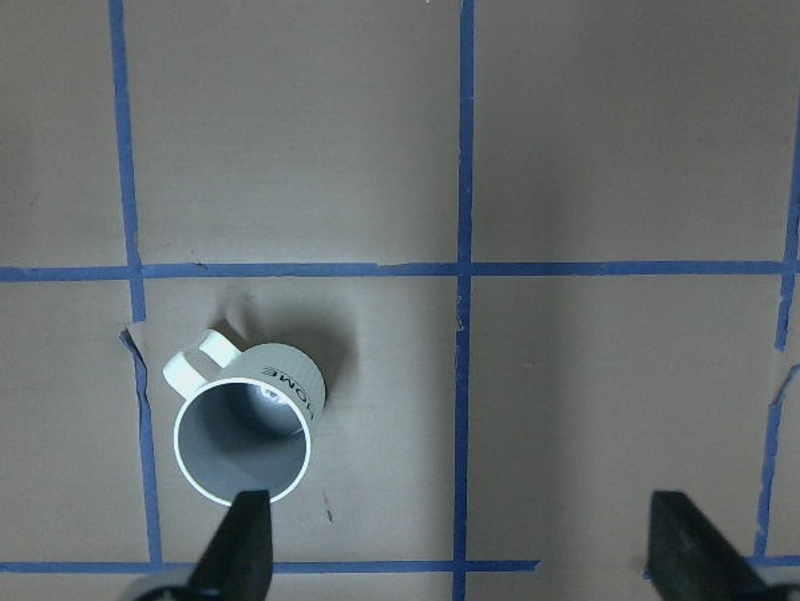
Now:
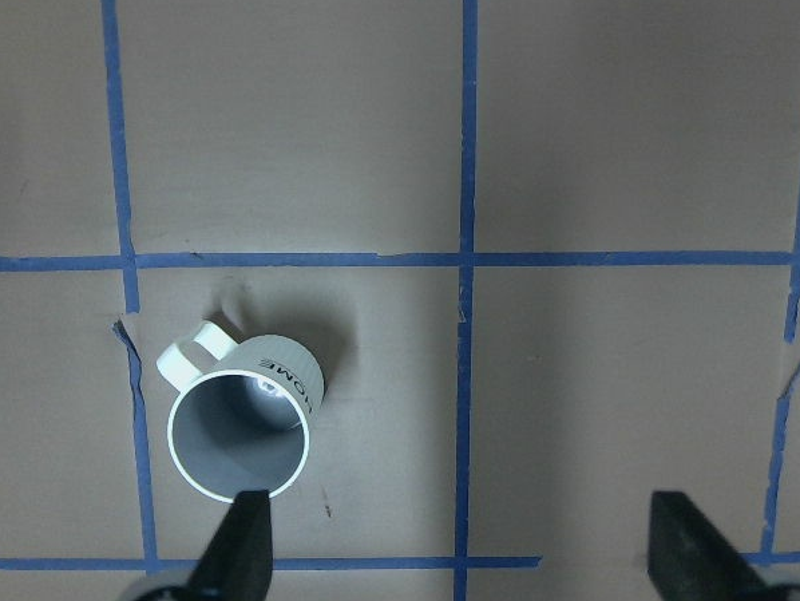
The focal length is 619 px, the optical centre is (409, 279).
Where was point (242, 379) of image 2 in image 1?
[246, 387]
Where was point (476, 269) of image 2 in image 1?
[474, 279]
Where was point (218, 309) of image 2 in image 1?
[222, 319]
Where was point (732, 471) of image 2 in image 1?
[726, 476]
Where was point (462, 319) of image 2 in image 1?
[460, 327]
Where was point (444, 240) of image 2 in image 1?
[443, 250]
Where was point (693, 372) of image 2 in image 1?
[687, 379]
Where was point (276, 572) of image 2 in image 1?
[277, 575]
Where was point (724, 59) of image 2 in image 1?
[714, 74]
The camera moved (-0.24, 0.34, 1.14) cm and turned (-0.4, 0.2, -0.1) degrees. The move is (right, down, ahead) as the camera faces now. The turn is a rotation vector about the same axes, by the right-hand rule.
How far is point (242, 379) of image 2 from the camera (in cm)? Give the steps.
Same point in image 1: (246, 387)
Lens distortion: small
Corrected for the turn = (246, 387) rotated by (0.4, -0.2, 0.1) degrees = (244, 382)
Shift in y = 382 - 379 = 3 px, too small to triangulate
Depth by eye ≈ 45.3 cm
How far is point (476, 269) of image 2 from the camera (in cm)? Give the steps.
Same point in image 1: (474, 279)
Lens distortion: small
Corrected for the turn = (474, 279) rotated by (0.4, -0.2, 0.1) degrees = (472, 275)
Shift in y = 275 - 269 = 6 px, too small to triangulate
Depth by eye ≈ 44.3 cm
